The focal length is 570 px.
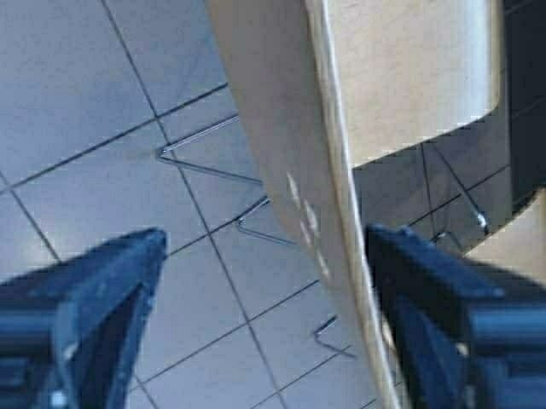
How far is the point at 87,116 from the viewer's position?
38.83 inches

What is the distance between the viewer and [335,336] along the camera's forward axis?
148.7 centimetres

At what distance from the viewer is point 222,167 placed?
3.742 feet

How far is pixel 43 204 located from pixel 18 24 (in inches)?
12.15

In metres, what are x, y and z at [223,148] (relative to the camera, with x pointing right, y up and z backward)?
(-0.096, 0.141, -1.122)

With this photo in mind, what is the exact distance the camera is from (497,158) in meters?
1.370

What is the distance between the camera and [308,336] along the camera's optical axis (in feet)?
4.741

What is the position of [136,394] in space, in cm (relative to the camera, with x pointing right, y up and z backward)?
(-30.5, -39.6, -128.3)

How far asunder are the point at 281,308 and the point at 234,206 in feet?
1.033

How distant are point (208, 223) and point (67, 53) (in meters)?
0.427

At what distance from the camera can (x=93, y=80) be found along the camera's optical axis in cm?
96.6

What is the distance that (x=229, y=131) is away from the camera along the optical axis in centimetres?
111.2

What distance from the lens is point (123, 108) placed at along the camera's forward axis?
3.302 feet

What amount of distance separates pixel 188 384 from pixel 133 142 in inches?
24.13

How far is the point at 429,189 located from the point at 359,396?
0.685 metres

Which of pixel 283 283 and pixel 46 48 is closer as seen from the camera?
pixel 46 48

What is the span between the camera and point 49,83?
3.080 ft

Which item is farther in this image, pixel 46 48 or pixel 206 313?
pixel 206 313

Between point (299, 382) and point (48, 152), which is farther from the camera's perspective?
point (299, 382)

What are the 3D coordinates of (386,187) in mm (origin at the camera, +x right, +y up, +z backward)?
(250, 72, -1242)

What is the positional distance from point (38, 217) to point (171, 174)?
9.92 inches
